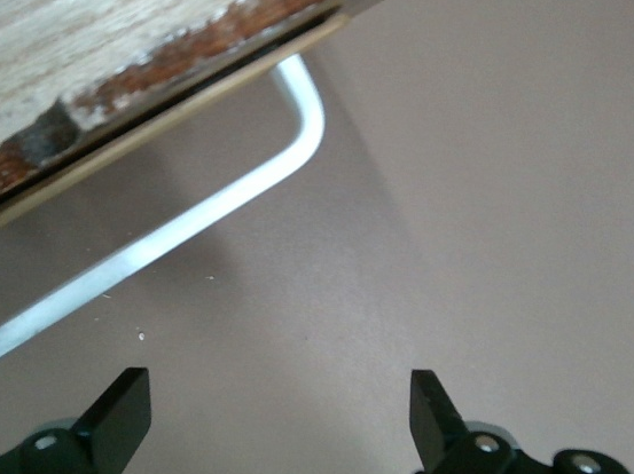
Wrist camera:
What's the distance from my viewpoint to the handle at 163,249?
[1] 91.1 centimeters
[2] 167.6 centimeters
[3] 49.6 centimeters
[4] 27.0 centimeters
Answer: [4] 27.0 centimeters
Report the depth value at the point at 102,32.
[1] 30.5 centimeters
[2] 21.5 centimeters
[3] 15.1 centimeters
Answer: [3] 15.1 centimeters
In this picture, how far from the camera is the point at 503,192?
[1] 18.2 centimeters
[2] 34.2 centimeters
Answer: [2] 34.2 centimeters
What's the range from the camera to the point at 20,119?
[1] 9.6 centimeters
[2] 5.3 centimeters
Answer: [1] 9.6 centimeters
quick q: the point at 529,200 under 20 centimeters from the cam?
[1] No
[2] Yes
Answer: [1] No
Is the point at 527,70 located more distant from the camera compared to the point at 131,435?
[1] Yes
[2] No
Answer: [1] Yes
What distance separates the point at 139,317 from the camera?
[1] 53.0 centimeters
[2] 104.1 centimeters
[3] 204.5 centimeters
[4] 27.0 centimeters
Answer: [4] 27.0 centimeters
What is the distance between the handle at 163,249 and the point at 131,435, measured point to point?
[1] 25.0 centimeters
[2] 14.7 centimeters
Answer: [2] 14.7 centimeters
